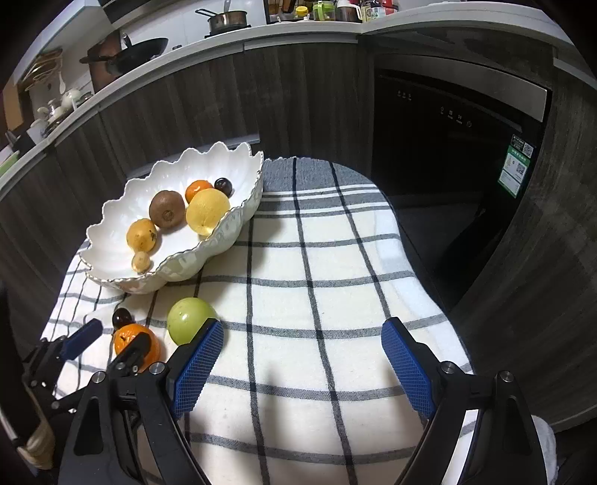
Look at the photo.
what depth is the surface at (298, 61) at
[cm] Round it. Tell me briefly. The surface at (298, 61) is at a depth of 52 centimeters.
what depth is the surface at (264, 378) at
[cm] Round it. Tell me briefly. The surface at (264, 378) is at a depth of 16 centimeters.
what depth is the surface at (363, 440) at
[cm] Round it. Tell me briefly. The surface at (363, 440) is at a depth of 12 centimeters.
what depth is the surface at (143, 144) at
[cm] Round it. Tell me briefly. The surface at (143, 144) is at a depth of 63 centimeters.
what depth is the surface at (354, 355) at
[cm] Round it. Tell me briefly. The surface at (354, 355) is at a depth of 17 centimeters.
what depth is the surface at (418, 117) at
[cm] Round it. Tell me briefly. The surface at (418, 117) is at a depth of 41 centimeters.
